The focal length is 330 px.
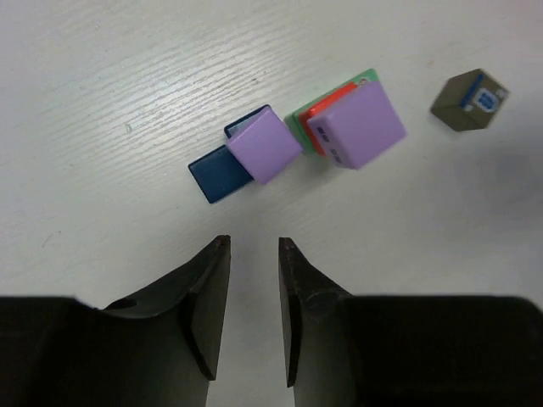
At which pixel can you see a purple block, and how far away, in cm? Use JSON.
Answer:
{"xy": [265, 145], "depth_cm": 17.3}

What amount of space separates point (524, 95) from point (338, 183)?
0.162 meters

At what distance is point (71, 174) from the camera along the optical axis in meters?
0.217

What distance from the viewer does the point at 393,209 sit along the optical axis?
0.831 feet

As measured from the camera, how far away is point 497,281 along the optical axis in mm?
277

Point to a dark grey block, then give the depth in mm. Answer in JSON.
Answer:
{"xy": [468, 99], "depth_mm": 217}

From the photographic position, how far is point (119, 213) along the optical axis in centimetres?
22.5

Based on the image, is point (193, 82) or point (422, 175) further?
point (422, 175)

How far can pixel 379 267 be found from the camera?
259mm

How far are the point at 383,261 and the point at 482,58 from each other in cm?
16.9

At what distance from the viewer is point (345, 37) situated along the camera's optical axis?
0.752ft

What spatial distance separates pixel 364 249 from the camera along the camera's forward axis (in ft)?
0.837

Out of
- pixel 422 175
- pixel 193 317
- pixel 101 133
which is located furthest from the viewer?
pixel 422 175

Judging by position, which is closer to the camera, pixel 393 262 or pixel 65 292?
pixel 65 292

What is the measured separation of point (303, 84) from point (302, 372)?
0.674ft

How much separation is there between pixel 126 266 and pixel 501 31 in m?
0.321

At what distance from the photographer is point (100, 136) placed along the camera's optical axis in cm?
21.6

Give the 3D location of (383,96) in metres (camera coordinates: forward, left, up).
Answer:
(0.147, -0.052, 0.049)

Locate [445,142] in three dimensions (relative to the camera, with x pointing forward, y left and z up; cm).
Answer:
(25.1, -13.7, 4.9)
